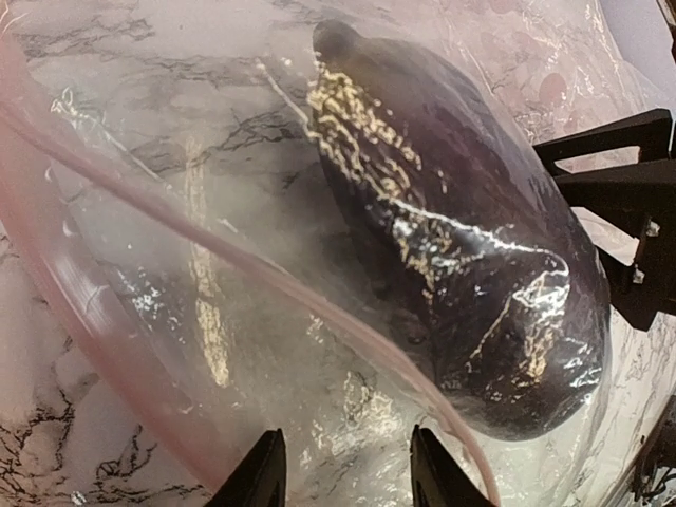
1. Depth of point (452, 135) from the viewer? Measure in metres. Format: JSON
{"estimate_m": 0.100}
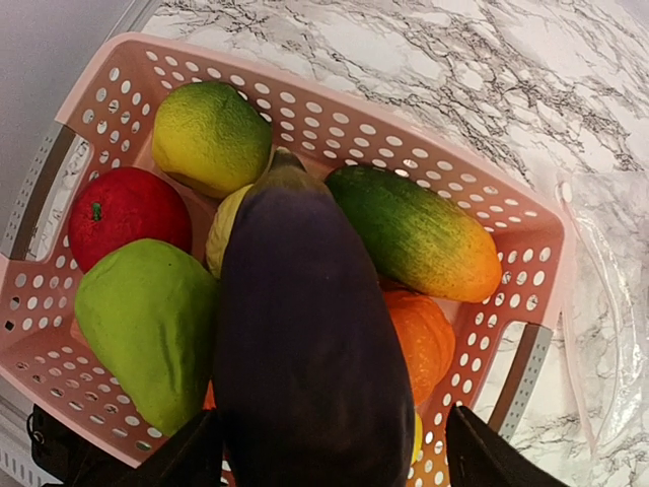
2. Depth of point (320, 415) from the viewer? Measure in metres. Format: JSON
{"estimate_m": 0.077}
